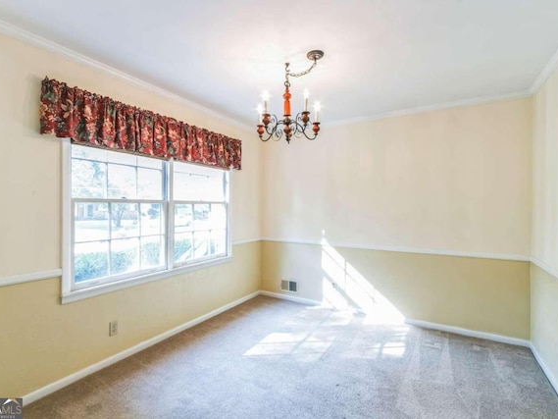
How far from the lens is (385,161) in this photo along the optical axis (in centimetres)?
384

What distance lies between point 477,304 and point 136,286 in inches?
144

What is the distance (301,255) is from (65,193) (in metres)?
3.07

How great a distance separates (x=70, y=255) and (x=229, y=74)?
6.78 feet

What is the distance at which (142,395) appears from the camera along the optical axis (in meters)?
2.21

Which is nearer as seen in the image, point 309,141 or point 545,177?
point 545,177

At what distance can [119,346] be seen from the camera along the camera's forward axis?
2.71 meters

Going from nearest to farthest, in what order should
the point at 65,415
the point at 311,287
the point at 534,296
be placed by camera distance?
the point at 65,415 < the point at 534,296 < the point at 311,287

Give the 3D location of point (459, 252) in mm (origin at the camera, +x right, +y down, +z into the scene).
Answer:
(2067, 495, 3418)

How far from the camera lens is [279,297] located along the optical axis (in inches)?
181

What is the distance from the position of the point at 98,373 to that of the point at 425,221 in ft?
12.2

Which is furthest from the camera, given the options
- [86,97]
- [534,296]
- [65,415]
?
[534,296]

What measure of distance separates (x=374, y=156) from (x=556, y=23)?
209 cm

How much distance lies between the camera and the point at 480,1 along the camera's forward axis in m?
1.76

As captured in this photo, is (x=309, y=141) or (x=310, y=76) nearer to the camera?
(x=310, y=76)

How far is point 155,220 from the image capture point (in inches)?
123

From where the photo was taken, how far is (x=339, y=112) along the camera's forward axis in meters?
3.78

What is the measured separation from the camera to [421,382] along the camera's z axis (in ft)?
8.04

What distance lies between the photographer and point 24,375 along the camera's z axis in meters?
2.09

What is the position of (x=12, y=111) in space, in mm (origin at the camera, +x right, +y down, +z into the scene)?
(-1875, -689, 2036)

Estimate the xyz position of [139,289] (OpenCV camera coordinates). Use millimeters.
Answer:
(-1385, 800, 2902)

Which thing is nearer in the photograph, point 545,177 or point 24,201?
point 24,201

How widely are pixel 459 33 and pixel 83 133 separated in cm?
291
